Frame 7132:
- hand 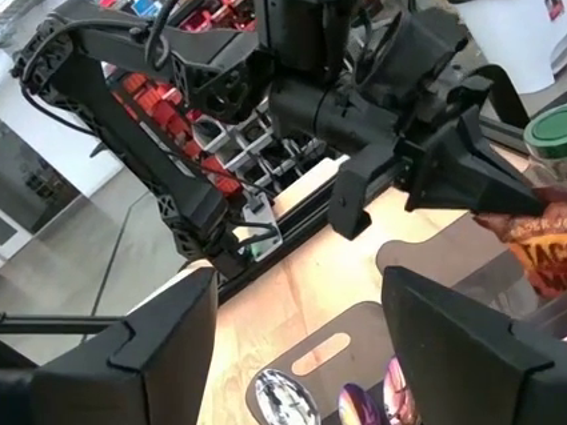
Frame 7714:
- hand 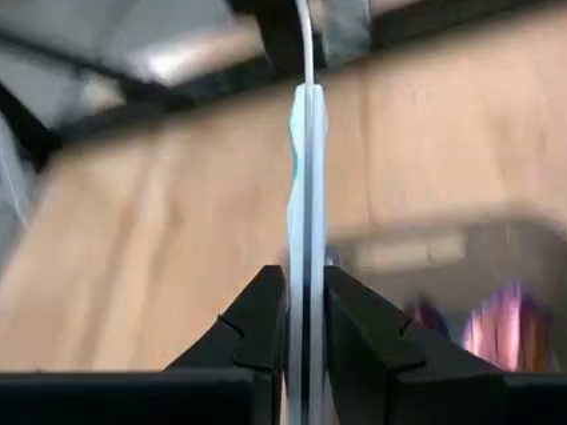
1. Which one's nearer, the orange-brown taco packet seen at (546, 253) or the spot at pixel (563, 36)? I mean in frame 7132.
The orange-brown taco packet seen at (546, 253).
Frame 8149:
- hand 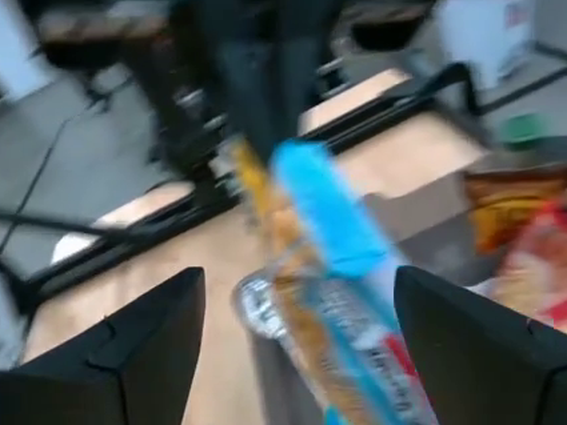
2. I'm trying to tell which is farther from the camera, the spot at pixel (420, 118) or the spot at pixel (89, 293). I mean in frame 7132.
The spot at pixel (89, 293).
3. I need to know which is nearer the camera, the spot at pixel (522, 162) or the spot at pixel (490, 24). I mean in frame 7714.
The spot at pixel (522, 162).
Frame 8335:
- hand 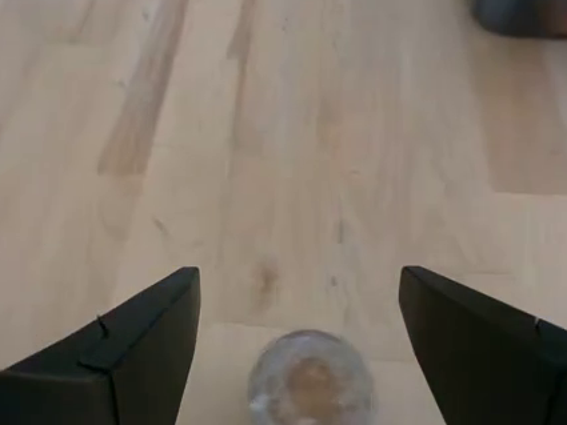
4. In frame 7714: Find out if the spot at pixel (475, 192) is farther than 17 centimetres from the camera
Yes.
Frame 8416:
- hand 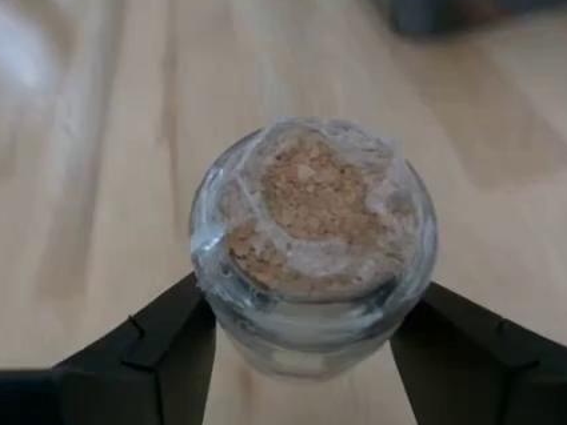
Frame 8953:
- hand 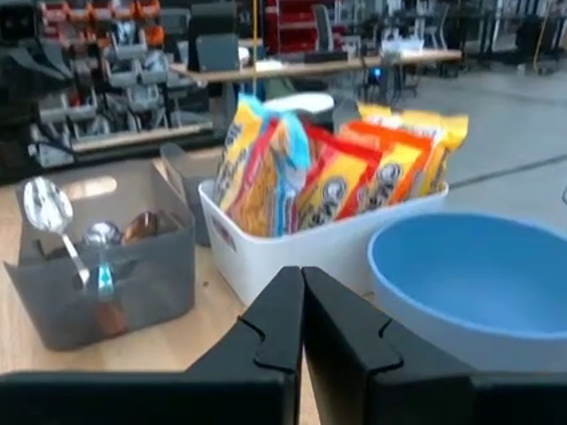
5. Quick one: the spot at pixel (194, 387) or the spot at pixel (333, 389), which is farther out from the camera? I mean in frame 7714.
The spot at pixel (333, 389).
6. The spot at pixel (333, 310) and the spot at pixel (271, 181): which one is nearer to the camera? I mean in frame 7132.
The spot at pixel (333, 310).
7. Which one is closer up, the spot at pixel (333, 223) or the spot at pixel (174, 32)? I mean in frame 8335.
The spot at pixel (333, 223).
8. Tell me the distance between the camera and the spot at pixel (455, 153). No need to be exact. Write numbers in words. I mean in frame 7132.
Twenty-eight centimetres.
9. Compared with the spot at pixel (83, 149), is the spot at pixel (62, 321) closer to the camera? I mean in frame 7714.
Yes.
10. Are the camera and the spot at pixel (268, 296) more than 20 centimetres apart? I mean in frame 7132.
Yes.
